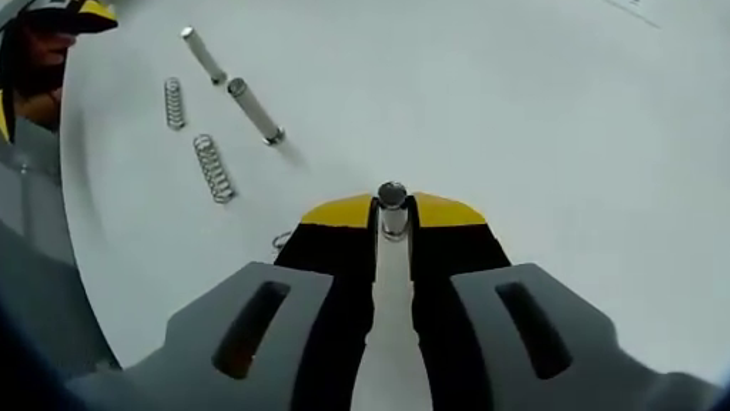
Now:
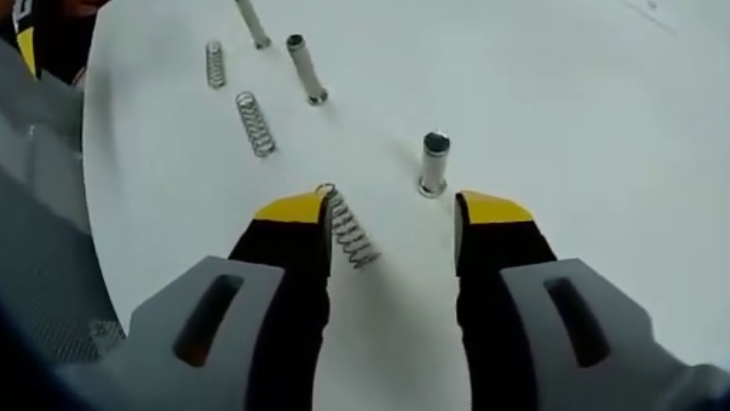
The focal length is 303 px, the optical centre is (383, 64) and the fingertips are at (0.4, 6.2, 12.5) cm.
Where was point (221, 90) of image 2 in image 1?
[181, 132]
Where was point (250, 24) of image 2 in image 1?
[203, 62]
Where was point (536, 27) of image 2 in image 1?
[509, 37]
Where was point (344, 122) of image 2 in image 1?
[302, 161]
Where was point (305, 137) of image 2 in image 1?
[264, 180]
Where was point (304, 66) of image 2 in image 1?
[253, 108]
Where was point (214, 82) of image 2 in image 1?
[174, 123]
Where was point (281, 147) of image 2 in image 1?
[241, 192]
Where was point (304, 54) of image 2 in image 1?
[250, 98]
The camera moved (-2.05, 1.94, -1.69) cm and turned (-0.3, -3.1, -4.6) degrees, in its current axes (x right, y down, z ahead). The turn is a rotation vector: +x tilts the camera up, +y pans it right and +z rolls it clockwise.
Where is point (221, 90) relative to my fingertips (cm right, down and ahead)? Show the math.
Match in image 1: (181, 132)
Lens distortion: too large to triangulate
Depth by eye ≈ 23.2 cm
Right of the camera ≈ -13.8 cm
Down from the camera ≈ 2.2 cm
From the fingertips = (right, down, depth) - fingertips = (-13.8, 2.2, 23.2) - (0.4, 6.2, 12.5) = (-14.2, -4.0, 10.7) cm
Would closing now pinch that exact spot? no
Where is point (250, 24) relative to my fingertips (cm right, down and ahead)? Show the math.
Match in image 1: (203, 62)
Lens distortion: too large to triangulate
Depth by eye ≈ 24.2 cm
Right of the camera ≈ -11.4 cm
Down from the camera ≈ -3.4 cm
From the fingertips = (right, down, depth) - fingertips = (-11.4, -3.4, 24.2) - (0.4, 6.2, 12.5) = (-11.8, -9.6, 11.7) cm
Would closing now pinch that exact spot? no
